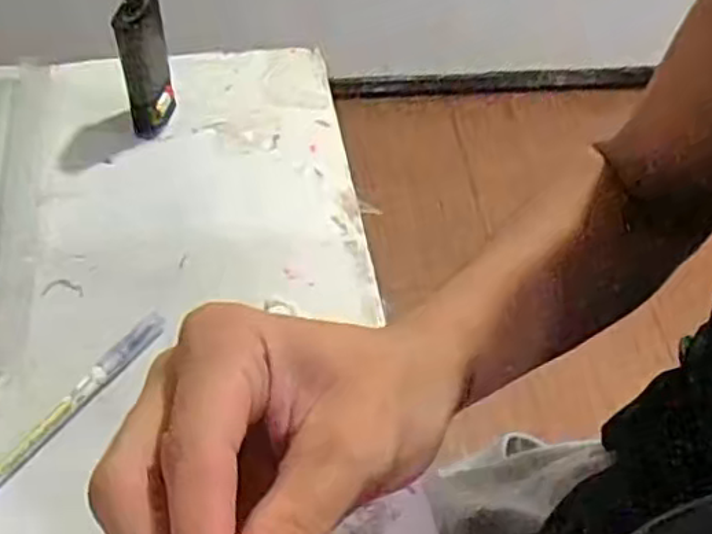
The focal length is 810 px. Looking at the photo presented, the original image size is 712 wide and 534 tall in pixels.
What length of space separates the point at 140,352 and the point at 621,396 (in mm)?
380

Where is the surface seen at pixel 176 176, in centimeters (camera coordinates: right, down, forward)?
(-12.2, -5.7, 55.1)

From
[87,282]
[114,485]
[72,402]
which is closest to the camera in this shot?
[114,485]

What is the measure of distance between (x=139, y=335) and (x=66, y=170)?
152mm

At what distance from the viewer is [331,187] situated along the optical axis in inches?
21.82

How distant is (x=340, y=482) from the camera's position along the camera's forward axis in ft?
0.634

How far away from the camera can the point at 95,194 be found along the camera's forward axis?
1.767 ft

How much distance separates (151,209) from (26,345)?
0.127m

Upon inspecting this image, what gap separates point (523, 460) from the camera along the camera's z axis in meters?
0.535

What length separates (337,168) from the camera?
22.19 inches

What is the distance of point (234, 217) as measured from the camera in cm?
52.7

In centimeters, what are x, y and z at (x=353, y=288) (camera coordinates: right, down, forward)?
(-0.3, 1.6, 49.8)

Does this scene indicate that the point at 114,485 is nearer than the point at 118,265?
Yes

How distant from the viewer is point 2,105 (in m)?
0.577

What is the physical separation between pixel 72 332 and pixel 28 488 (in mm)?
104

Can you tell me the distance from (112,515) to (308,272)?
0.329 meters

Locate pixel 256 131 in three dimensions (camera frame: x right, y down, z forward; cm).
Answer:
(-7.1, -9.0, 58.3)

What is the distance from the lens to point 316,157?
568mm

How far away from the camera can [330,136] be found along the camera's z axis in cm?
58.2

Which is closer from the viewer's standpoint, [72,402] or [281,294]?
[72,402]

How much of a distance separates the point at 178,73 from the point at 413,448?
0.457 m

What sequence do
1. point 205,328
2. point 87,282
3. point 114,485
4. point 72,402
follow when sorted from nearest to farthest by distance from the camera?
point 114,485
point 205,328
point 72,402
point 87,282

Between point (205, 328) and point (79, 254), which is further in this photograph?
point (79, 254)
